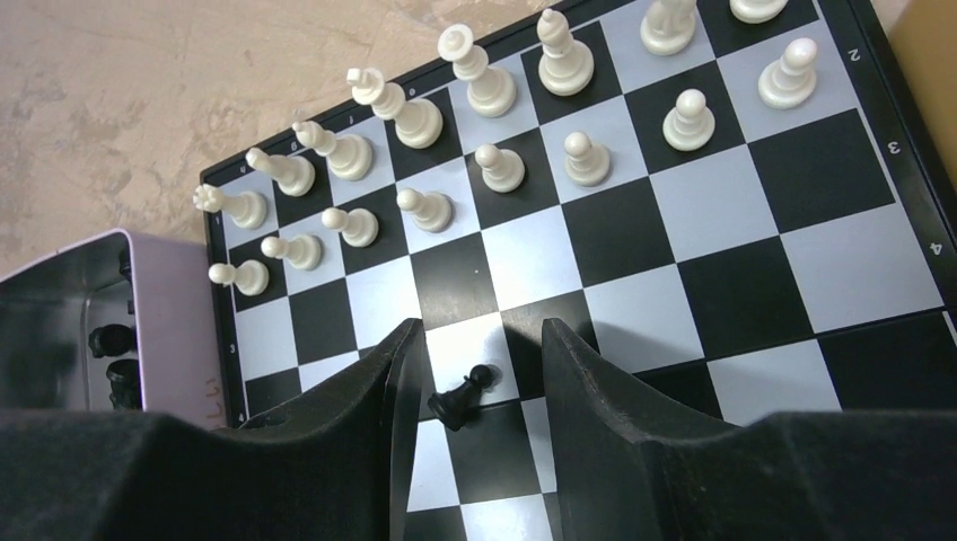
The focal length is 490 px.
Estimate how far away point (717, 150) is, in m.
0.16
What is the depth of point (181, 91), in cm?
28.2
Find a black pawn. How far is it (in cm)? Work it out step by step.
Pixel: (453, 405)
Opposite edges: (439, 419), (490, 367)
Size in the image = sqrt((490 - 439)^2 + (419 - 367)^2) = 73 px
Real size: about 2.7 cm
Distance = focal length * real size / size in the image = 490 * 2.7 / 73 = 18.1 cm
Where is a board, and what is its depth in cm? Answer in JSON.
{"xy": [746, 267], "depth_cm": 15.3}
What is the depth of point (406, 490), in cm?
11.6
